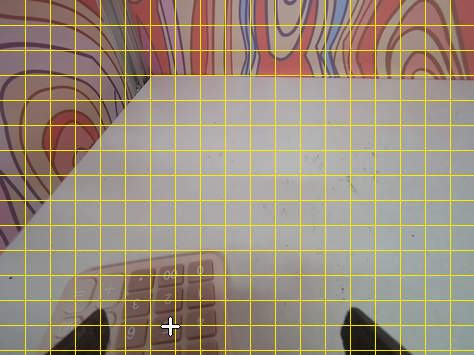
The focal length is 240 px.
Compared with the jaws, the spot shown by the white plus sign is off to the left.
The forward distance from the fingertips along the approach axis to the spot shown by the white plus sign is 3.5 centimeters.
